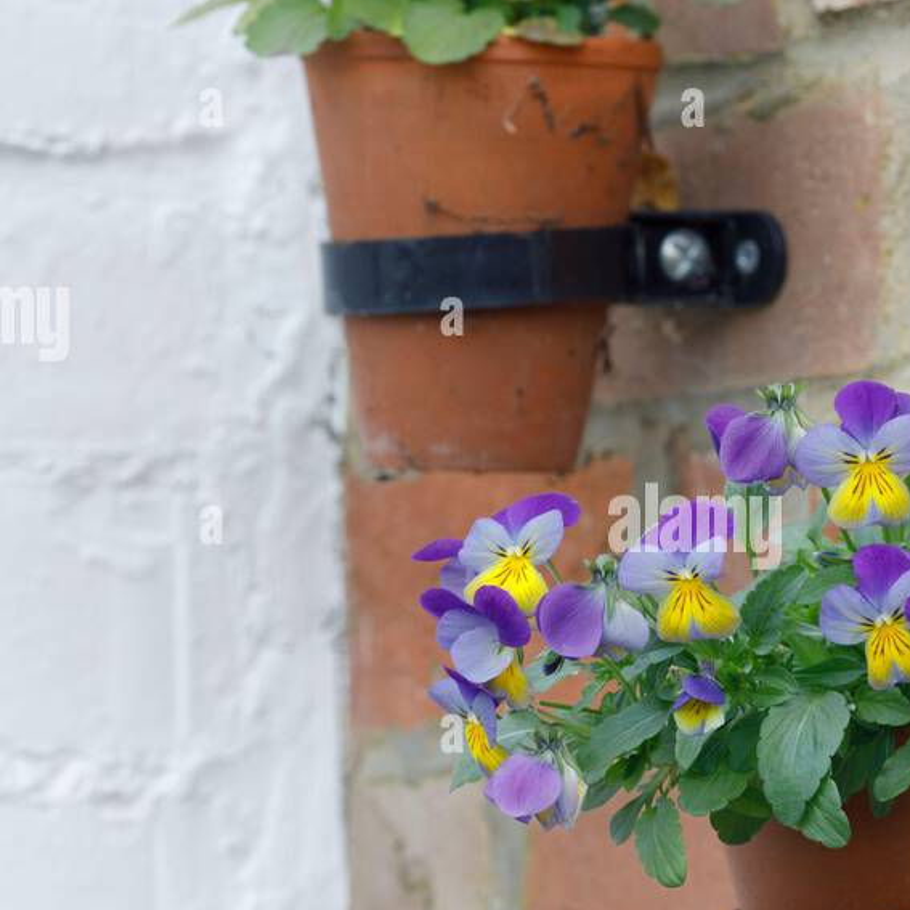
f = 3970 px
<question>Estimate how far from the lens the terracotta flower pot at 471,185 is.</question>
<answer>It's roughly 100.1 cm from the lens.</answer>
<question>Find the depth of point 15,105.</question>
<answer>108.1 cm, roughly.</answer>
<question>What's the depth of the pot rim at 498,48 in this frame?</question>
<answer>It's roughly 100.0 cm from the lens.</answer>
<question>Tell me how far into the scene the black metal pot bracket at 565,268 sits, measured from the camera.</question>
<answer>I'd estimate 100.8 cm.</answer>
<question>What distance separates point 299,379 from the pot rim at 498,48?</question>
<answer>It's about 16.2 cm.</answer>
